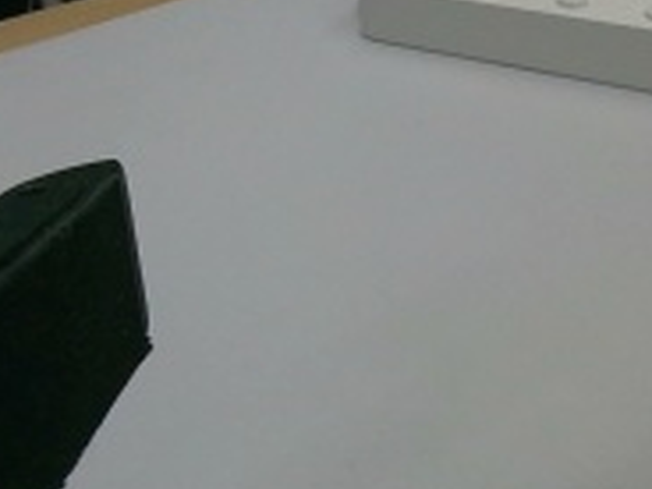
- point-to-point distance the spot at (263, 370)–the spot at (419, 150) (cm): 12.8
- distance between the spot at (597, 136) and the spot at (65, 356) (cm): 27.7
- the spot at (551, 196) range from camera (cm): 28.6
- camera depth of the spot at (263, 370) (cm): 23.9
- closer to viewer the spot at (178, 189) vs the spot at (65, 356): spot at (65, 356)
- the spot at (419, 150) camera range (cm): 32.2
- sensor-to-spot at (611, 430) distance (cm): 20.2
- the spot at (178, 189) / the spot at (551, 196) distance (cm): 14.9
